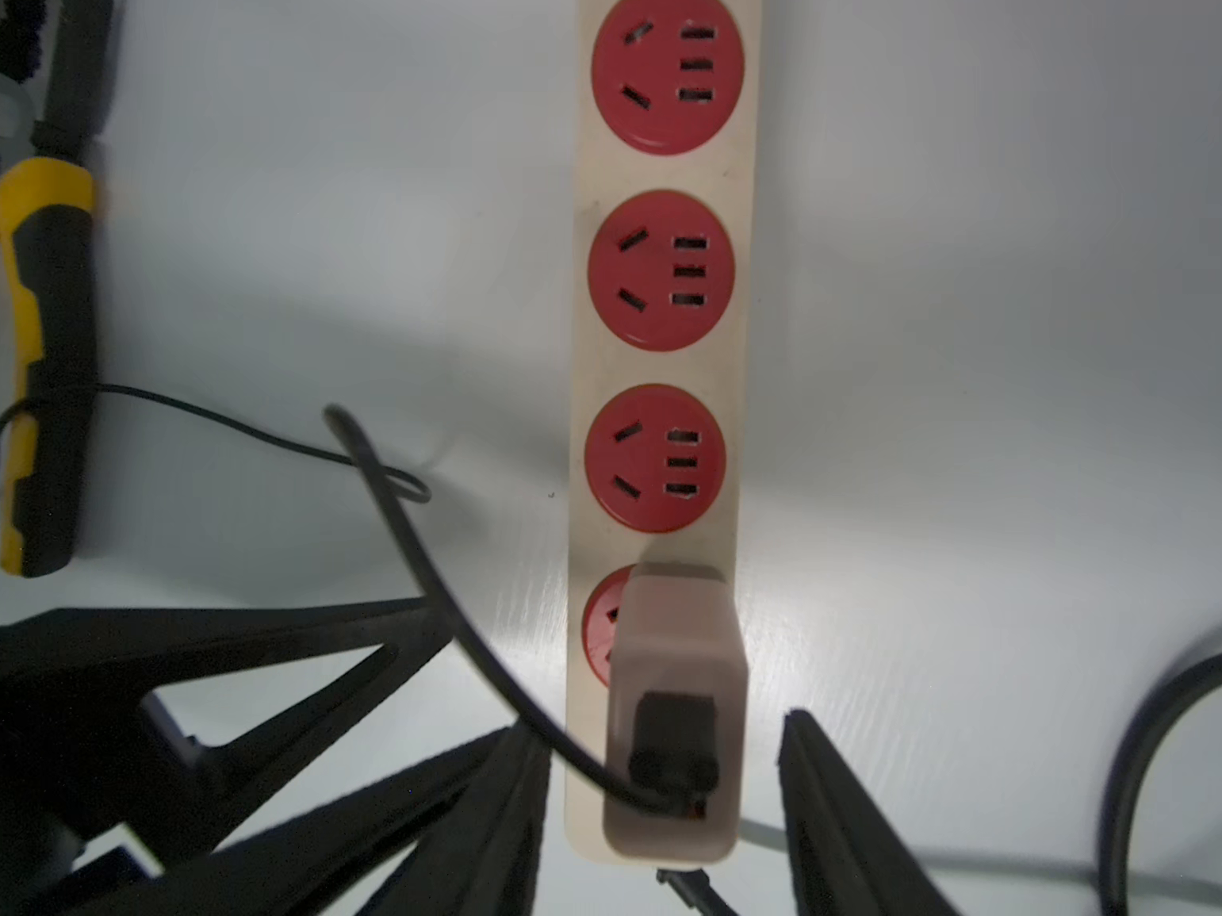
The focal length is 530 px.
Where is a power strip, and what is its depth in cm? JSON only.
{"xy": [659, 367], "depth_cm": 13.8}
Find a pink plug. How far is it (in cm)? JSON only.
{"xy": [676, 639], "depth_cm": 9.8}
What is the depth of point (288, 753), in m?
0.135
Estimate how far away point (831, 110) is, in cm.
15.5
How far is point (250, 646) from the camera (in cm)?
11.9
